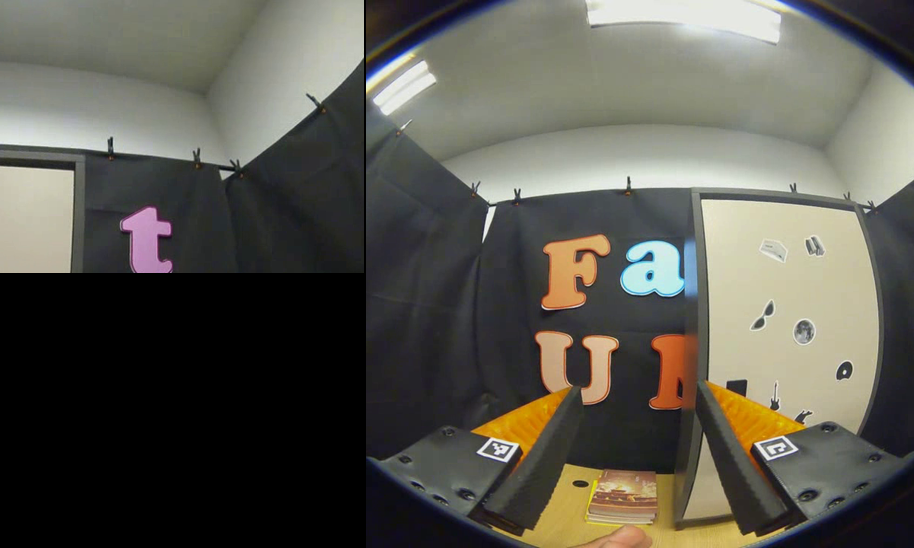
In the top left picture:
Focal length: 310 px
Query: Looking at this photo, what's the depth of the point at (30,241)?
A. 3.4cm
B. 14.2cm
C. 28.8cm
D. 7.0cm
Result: C
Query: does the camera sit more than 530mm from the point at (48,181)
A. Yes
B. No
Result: B
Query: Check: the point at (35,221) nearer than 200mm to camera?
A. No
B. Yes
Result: A
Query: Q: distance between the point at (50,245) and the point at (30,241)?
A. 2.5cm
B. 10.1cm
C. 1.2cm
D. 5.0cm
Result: A
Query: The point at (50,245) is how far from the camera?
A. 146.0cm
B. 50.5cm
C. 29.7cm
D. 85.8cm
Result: C
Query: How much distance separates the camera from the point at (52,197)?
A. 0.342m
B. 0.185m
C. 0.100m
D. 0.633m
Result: A
